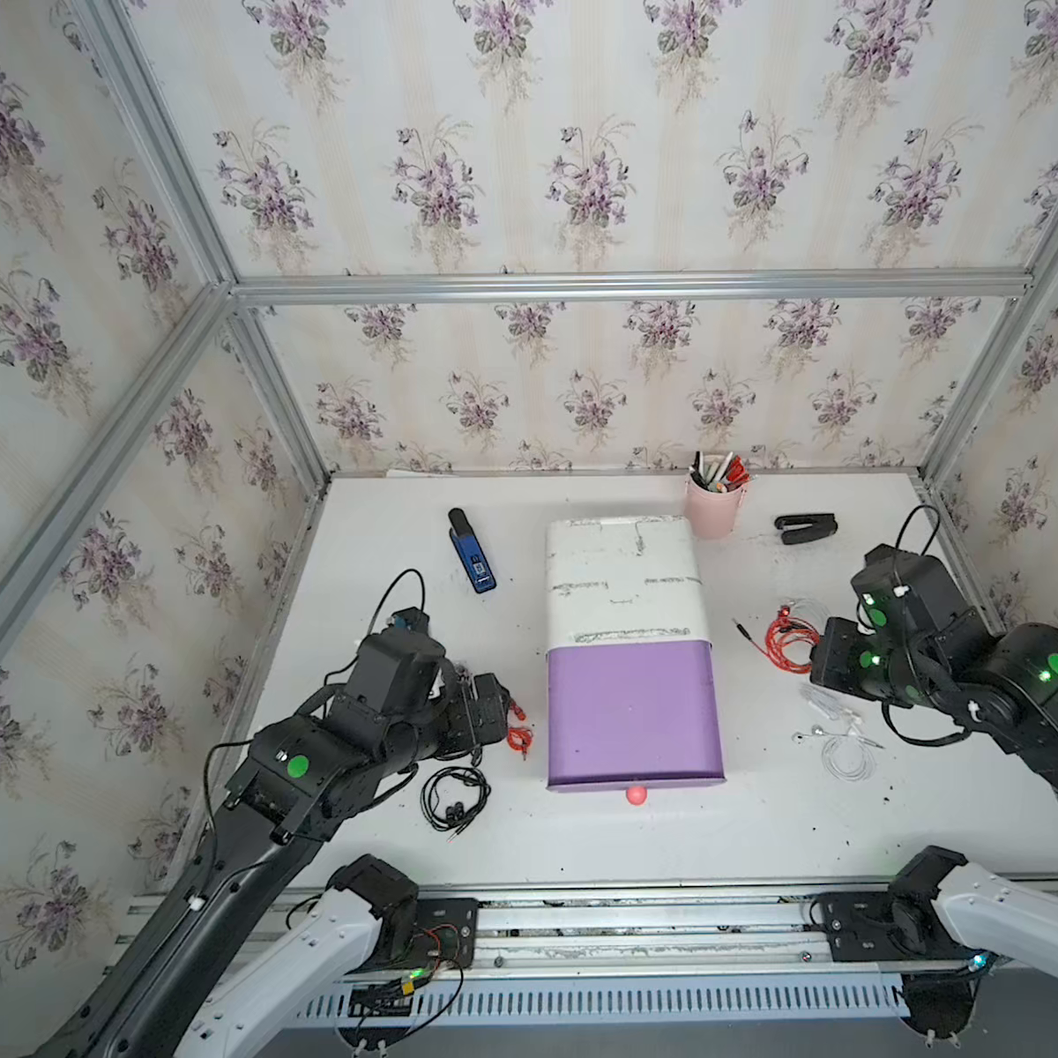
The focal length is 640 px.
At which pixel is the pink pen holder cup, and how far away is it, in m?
(717, 487), 1.043 m
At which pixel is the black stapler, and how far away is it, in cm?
(816, 525), 113.0 cm
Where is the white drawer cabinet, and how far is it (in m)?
(605, 578), 0.797 m
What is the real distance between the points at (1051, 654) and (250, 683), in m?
1.043
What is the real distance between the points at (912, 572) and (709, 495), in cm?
58.0
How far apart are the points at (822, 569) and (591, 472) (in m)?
0.469
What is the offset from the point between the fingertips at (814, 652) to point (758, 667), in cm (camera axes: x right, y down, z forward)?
-5.8, 1.8, 1.0
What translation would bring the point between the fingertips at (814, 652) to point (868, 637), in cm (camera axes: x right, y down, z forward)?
1.4, -3.4, -10.8
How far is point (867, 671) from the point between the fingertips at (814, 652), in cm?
13.0
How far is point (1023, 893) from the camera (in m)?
0.586
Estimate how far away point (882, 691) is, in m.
0.561
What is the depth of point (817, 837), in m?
0.821
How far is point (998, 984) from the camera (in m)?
0.716
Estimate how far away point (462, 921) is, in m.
0.758
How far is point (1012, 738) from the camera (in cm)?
44.6
